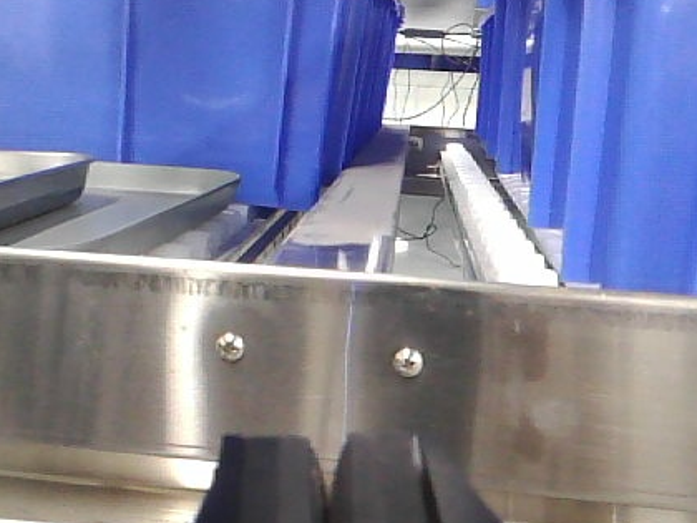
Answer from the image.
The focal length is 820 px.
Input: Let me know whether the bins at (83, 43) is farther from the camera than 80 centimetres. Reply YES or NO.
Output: NO.
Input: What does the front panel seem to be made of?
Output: It seems to be made of brushed metal, perhaps stainless steel.
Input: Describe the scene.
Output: A shiny metal panel crosses the foreground, with dark gripper fingers at the bottom edge. Behind it, blue plastic bins line both sides of a narrow gap with long rails running into the distance. Grey metal trays sit on the left, and loose cables hang in the background.
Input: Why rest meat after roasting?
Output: Resting lets the juices settle back into the meat, so less runs out when it is cut.
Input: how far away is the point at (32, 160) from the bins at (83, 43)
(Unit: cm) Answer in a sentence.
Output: They're about 8.1 centimetres apart.
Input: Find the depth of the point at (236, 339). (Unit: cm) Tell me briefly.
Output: 24.9 centimetres from the camera.
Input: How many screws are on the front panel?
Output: There are two screws on the front panel.
